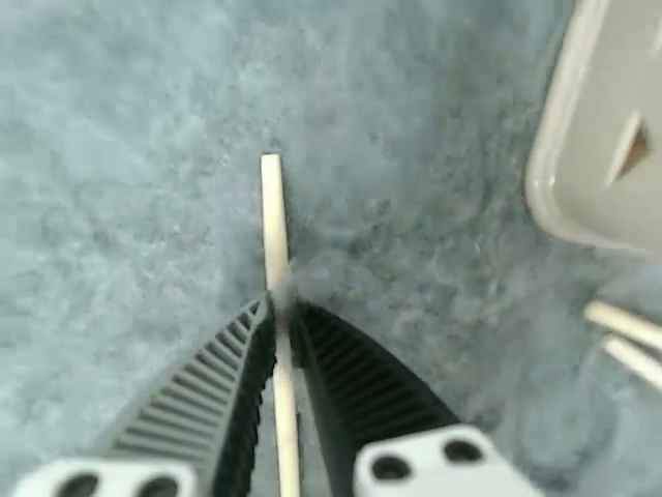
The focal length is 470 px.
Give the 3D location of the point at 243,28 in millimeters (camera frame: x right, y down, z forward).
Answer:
(-20, -51, 107)

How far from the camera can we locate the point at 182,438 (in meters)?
0.081

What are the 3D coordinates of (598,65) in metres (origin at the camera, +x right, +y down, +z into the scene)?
(0.061, -0.042, 0.106)

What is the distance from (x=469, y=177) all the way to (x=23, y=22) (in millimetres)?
109

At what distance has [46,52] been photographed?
0.102m

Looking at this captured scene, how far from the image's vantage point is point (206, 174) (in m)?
0.113

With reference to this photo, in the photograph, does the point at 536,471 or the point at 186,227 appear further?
the point at 536,471

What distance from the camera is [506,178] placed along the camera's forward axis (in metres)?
0.124

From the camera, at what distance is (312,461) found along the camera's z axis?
0.134m

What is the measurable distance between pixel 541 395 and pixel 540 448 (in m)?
0.018

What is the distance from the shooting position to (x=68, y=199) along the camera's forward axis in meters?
0.110

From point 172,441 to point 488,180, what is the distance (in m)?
0.096

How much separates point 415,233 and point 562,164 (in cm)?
3.9

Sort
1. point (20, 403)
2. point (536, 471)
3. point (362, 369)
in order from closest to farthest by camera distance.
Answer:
point (362, 369) → point (20, 403) → point (536, 471)

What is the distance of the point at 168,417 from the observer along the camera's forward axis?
85 mm

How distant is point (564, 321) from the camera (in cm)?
13.5

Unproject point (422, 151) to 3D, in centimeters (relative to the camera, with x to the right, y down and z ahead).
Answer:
(2.4, -2.5, 11.9)

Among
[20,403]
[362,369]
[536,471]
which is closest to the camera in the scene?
[362,369]

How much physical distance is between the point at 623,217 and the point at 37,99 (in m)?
0.129

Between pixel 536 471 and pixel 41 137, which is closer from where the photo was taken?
pixel 41 137

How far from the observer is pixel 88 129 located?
0.107 metres
